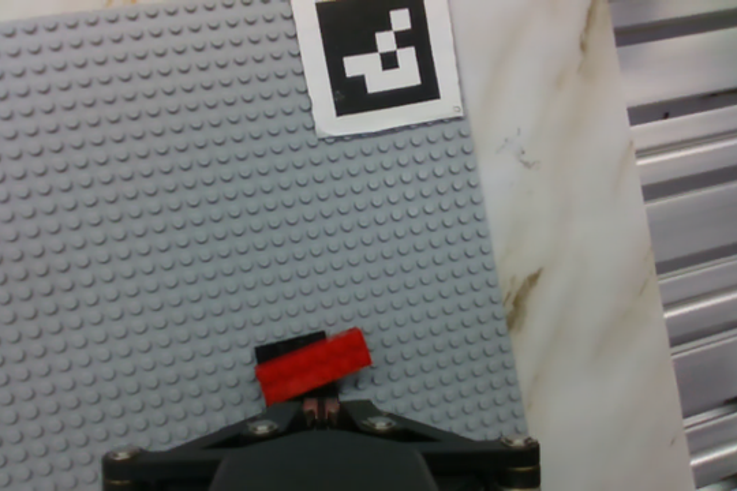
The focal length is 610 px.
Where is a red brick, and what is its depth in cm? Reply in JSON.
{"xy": [314, 367], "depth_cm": 26.2}
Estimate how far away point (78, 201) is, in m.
0.25
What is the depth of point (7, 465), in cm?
24.9
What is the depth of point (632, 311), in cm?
31.3
